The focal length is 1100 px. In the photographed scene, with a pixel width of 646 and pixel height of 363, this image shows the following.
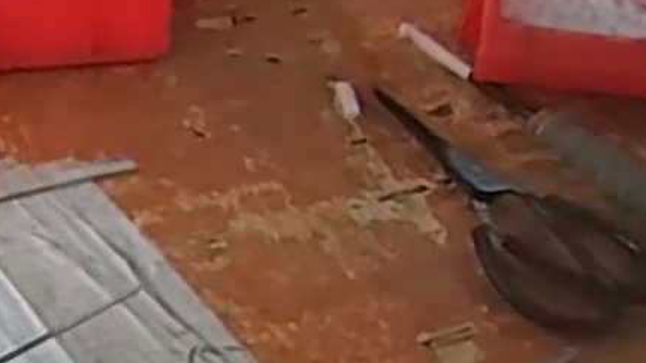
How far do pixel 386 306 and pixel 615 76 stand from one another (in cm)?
26.3

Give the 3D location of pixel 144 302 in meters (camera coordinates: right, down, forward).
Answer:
(-0.094, 0.064, 0.581)

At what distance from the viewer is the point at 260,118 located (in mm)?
723

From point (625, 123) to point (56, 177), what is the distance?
392 millimetres

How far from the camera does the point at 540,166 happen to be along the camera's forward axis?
0.730m

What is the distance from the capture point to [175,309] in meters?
0.581

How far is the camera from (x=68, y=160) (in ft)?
2.181

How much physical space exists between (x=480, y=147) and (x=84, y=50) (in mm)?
272

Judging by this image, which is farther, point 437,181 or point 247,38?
point 247,38

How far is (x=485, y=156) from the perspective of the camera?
0.726 metres

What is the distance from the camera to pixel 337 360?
577 millimetres

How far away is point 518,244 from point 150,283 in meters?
0.220

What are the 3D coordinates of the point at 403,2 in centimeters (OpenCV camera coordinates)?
(6.2, -14.0, 86.1)

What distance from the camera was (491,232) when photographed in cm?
65.7

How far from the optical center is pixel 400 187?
68.9 centimetres

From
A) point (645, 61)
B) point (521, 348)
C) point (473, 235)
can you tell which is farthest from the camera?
point (645, 61)

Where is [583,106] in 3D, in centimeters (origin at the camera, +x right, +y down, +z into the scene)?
(18.4, -5.3, 78.6)

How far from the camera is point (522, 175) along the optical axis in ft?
2.350

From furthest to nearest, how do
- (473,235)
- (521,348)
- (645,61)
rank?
(645,61)
(473,235)
(521,348)

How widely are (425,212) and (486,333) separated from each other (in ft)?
0.319

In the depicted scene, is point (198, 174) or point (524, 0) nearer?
point (198, 174)

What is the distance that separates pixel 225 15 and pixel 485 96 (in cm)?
20.0
